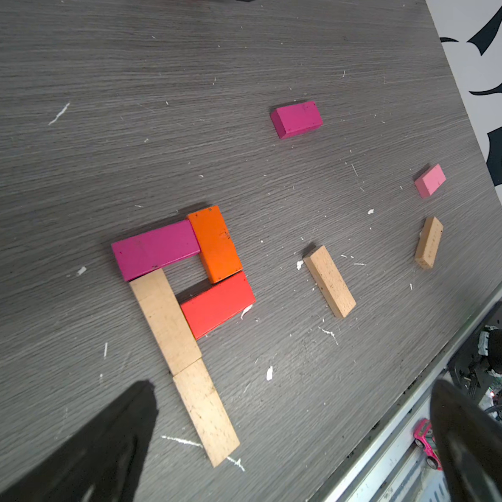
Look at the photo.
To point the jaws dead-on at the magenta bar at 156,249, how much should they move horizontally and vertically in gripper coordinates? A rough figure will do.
10 centimetres left / 2 centimetres down
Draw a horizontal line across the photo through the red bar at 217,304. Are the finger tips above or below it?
below
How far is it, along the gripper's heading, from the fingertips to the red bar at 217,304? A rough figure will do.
13 centimetres
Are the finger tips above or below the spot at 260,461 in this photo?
above
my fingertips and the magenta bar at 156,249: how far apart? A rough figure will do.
17 centimetres
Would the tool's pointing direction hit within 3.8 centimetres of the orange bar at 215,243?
no
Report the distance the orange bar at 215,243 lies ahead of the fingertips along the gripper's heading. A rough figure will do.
16 centimetres
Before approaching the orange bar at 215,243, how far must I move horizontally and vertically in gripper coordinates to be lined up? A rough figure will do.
6 centimetres left / 3 centimetres down
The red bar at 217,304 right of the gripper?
no
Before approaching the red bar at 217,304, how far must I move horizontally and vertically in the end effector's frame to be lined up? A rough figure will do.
6 centimetres left / 7 centimetres down
